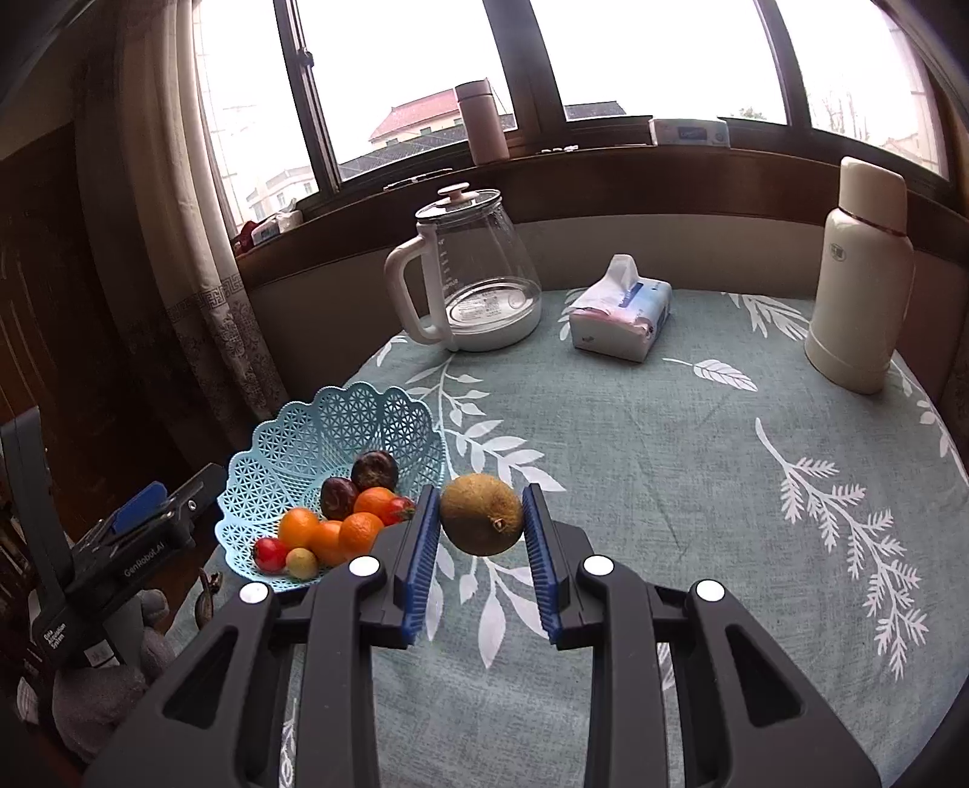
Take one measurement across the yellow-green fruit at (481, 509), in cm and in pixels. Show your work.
True size ≈ 2.7 cm
Edges: (481, 473), (481, 556)
Apparent size = 556 − 473 = 83 px
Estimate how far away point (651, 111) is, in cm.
50.3
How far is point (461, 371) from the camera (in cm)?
44.9
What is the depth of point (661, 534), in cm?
22.7
